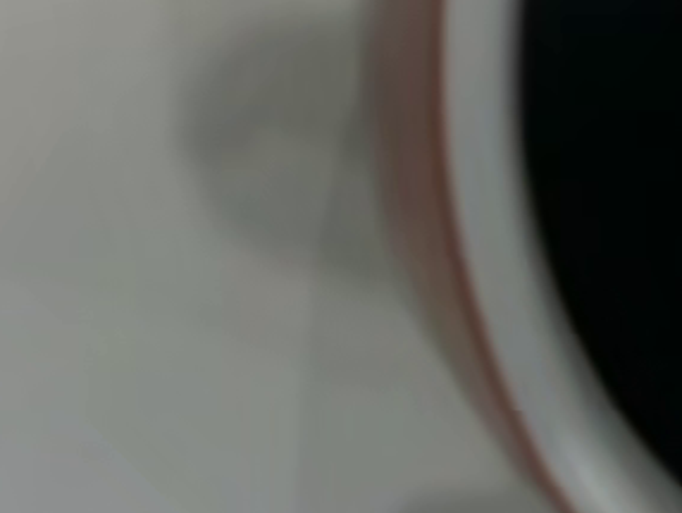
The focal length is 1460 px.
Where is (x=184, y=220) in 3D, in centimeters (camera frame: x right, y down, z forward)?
(-1.8, -0.4, 17.5)

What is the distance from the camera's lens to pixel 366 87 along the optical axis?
0.171m

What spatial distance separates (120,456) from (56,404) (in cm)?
1.0

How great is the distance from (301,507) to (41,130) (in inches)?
2.15

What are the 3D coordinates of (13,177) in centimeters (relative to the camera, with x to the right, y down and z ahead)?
(-3.9, -0.9, 17.7)

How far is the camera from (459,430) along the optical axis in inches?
6.86

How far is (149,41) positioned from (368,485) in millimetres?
58

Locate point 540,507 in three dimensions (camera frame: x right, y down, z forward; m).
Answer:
(0.024, 0.030, 0.174)

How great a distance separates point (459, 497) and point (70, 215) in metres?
0.058

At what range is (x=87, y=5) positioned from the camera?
173 millimetres

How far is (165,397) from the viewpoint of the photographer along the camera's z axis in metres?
0.177

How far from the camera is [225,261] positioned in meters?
0.175

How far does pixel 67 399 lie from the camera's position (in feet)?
0.586

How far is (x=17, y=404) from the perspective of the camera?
17.9 cm

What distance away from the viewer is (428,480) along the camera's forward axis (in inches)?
6.89

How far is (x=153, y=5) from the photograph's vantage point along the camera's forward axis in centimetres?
17.3

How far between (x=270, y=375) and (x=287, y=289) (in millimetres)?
11
